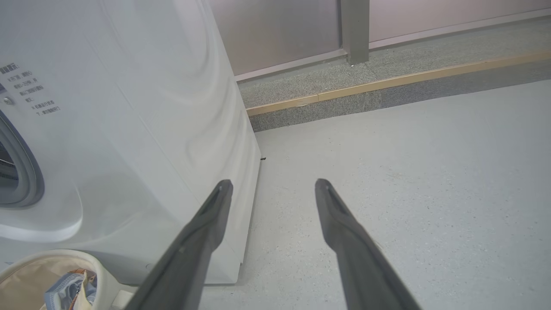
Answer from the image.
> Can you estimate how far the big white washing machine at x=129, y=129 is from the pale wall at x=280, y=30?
Approximately 102.6 centimeters.
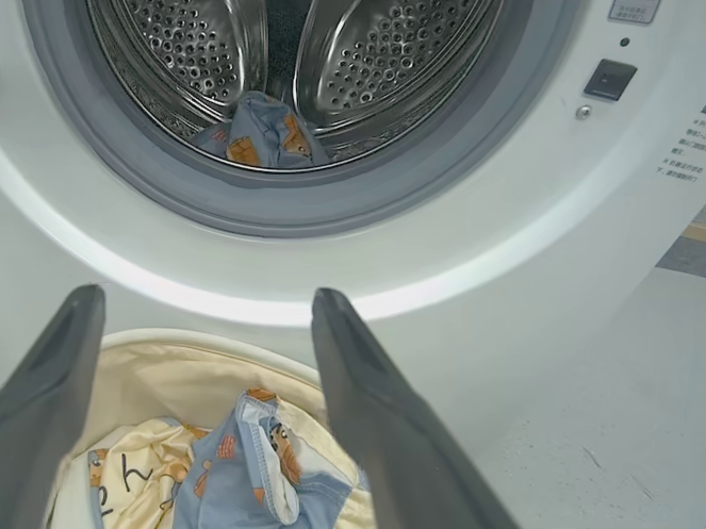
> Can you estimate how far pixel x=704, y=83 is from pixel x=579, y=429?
Approximately 59.8 centimeters.
